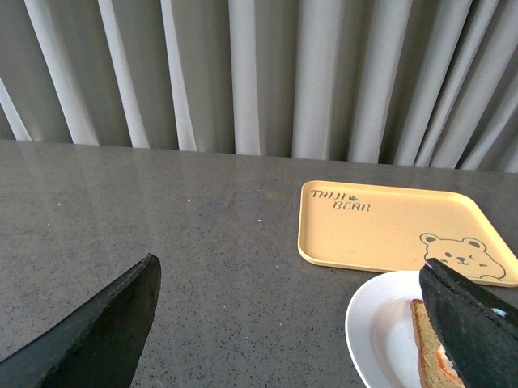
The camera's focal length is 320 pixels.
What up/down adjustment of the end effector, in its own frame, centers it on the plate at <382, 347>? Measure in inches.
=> down by 9.2
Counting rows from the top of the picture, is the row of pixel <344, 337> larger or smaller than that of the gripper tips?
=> larger
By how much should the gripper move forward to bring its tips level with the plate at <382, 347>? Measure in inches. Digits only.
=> 5.3
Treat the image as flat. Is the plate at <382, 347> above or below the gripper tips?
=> below
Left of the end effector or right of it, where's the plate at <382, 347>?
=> right
